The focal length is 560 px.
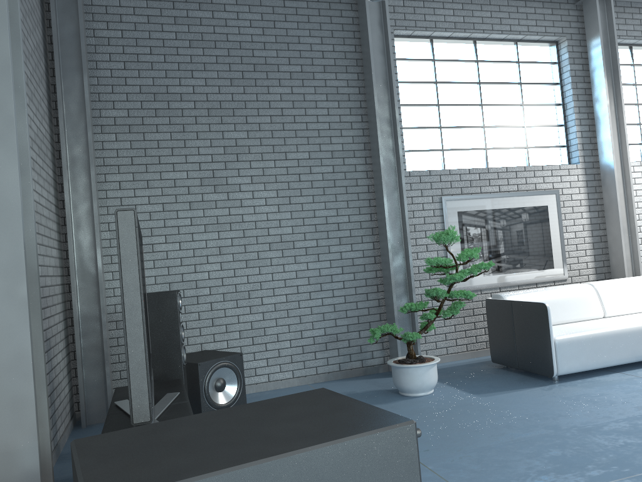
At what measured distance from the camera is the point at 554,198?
6251 mm

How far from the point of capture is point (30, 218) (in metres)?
2.06

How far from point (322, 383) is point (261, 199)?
184 cm

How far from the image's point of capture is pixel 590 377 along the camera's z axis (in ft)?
15.2

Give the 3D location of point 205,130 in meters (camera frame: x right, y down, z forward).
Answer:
(-1.08, -1.03, 5.17)

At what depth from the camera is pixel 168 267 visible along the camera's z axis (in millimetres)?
5002

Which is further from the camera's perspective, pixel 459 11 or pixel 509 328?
pixel 459 11

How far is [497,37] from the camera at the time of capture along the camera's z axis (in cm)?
630

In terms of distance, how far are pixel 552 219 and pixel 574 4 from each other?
2.56 m

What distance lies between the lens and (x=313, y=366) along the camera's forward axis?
17.5 feet

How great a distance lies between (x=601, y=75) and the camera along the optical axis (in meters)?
6.24

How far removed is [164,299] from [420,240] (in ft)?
9.42

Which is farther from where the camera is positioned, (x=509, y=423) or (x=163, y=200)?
(x=163, y=200)

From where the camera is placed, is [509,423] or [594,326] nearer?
[509,423]

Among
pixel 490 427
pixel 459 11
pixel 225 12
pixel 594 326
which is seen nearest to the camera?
pixel 490 427

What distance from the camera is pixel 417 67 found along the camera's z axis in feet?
20.0

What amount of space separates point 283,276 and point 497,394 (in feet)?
7.09

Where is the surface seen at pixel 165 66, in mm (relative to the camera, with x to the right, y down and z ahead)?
(-1423, -1595, 5097)

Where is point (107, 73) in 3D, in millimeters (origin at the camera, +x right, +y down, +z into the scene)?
(-1898, -1491, 4942)

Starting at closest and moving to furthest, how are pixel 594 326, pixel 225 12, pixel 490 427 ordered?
pixel 490 427 < pixel 594 326 < pixel 225 12

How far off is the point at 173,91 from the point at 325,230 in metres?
1.91

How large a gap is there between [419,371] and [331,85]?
9.53 feet

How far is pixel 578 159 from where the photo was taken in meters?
6.41
